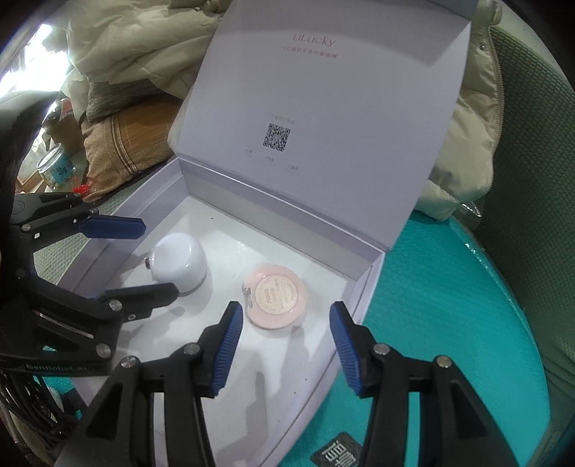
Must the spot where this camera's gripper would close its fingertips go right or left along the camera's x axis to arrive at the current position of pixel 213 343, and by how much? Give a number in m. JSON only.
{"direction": "left", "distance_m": 0.030}

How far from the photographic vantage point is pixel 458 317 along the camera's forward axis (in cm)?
17.5

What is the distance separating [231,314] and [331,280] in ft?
0.368

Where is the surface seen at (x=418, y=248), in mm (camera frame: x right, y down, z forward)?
(149, 1, 217)

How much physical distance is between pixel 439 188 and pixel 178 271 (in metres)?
0.270

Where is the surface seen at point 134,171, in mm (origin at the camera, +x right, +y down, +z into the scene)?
(-216, -109, 249)

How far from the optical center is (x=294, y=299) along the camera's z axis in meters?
0.170

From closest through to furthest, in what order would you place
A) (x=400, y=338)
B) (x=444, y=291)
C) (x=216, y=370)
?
(x=216, y=370), (x=400, y=338), (x=444, y=291)

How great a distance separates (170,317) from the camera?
6.50 inches

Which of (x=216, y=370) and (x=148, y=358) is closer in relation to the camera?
(x=216, y=370)

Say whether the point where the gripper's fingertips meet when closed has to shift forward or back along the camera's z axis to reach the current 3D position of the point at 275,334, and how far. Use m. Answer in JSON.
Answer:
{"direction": "forward", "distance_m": 0.035}

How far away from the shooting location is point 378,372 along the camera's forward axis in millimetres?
68

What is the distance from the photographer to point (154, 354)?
14.7 cm

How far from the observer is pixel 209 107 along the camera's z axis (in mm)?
161

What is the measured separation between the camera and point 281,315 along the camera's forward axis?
0.538 ft

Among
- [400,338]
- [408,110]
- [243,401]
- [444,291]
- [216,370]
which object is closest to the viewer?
[216,370]

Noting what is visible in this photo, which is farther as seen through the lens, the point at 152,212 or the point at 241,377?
the point at 152,212

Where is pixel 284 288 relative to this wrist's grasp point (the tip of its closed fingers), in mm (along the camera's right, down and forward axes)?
(-2, -4, 45)

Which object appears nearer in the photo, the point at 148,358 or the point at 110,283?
the point at 148,358

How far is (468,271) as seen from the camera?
20.4 cm

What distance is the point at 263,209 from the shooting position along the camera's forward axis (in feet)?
0.612

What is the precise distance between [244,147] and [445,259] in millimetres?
246

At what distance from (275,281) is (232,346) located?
0.291 feet

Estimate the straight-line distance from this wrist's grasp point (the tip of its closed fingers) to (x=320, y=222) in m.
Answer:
0.068

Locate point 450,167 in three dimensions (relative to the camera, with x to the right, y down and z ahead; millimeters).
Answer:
(179, -87, 180)

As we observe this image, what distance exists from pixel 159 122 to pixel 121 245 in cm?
18.6

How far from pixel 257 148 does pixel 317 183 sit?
5.5 centimetres
